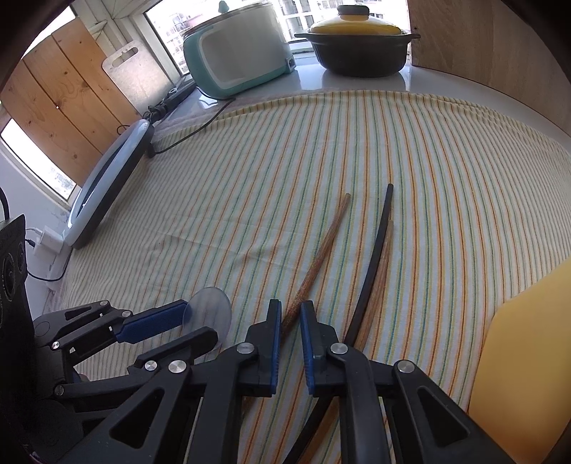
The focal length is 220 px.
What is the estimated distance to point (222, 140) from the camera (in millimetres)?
227

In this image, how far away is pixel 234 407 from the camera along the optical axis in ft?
0.15

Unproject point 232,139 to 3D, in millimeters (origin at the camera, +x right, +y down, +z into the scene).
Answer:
(-63, -122, 222)

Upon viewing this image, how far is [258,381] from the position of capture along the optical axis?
2.37 inches

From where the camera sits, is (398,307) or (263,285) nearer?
(398,307)

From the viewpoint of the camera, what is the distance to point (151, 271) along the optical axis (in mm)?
171

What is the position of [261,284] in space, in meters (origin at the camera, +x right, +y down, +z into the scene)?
(-0.017, 0.024, 0.140)

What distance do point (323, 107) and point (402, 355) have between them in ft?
0.80

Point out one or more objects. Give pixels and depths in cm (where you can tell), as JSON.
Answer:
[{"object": "teal appliance", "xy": [239, 54]}, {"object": "yellow board", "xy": [528, 357]}, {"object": "brown wooden chopstick", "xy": [321, 250], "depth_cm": 13.7}, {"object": "yellow lid", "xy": [355, 27]}, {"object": "black chopstick", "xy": [378, 236], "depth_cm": 13.0}, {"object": "ring light", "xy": [107, 186]}]

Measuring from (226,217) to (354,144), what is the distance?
5.00 inches

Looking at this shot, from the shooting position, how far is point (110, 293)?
175 mm

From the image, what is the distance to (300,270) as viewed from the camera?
137 mm

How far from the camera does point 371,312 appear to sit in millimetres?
112

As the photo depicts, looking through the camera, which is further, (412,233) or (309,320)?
(412,233)

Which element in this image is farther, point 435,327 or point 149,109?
point 149,109

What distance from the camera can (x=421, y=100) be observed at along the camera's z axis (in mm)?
179

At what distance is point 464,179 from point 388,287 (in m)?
0.12

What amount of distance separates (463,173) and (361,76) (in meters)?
0.23
